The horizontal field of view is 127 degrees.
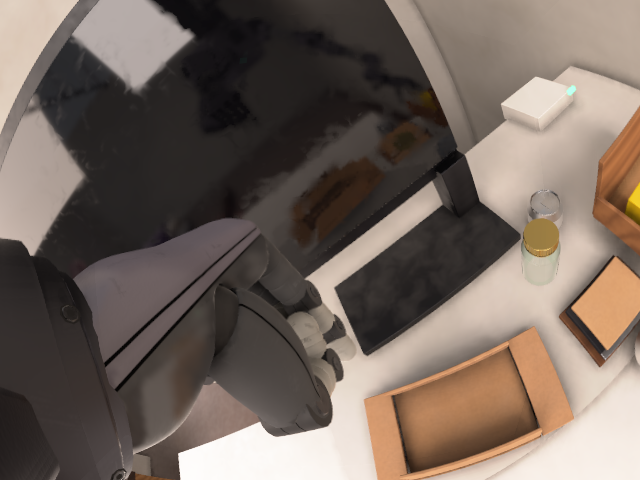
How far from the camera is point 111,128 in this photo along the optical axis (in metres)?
0.284

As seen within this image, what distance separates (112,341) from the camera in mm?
40

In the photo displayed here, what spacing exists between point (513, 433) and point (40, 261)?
1.568 feet

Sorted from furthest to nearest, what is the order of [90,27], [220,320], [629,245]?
1. [629,245]
2. [90,27]
3. [220,320]

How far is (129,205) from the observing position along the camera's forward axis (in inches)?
13.81

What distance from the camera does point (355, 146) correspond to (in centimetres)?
40.2

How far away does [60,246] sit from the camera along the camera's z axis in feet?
1.117

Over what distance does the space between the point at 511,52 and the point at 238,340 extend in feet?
4.099

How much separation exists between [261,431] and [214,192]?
20.08 inches

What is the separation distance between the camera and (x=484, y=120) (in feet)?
4.233

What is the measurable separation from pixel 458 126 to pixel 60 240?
70.73 inches

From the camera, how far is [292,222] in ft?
1.472

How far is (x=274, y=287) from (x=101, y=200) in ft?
1.190

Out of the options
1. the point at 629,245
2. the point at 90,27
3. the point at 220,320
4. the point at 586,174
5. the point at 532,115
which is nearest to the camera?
the point at 220,320

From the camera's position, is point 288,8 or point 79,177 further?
point 79,177

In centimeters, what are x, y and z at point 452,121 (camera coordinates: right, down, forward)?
(75.8, -67.8, 143.1)

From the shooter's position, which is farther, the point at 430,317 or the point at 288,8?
the point at 430,317

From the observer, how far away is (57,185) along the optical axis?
291 mm

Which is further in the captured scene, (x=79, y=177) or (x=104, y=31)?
(x=79, y=177)

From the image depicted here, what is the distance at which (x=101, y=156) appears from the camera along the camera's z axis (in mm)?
298

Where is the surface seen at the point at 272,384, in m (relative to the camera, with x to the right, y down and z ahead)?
(-0.014, 0.041, 0.074)

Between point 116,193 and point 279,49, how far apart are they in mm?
294

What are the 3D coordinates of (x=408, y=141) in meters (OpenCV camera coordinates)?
(0.139, -0.154, 0.419)
